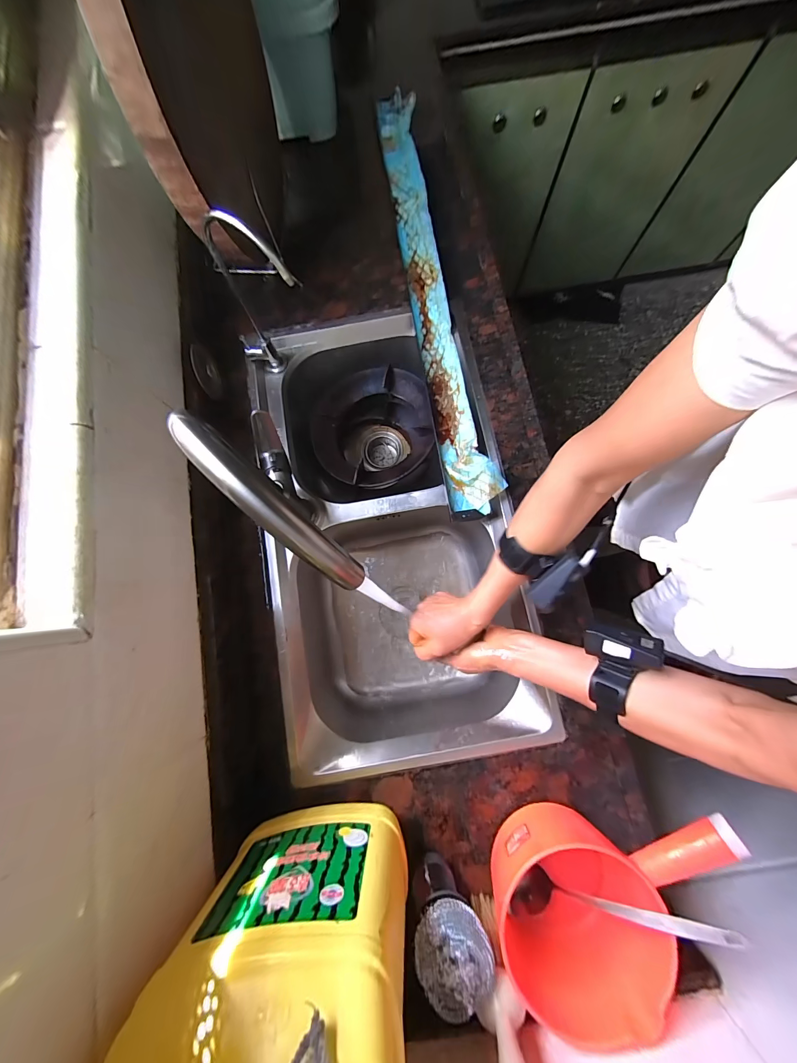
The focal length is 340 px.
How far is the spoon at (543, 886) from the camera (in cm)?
38.4
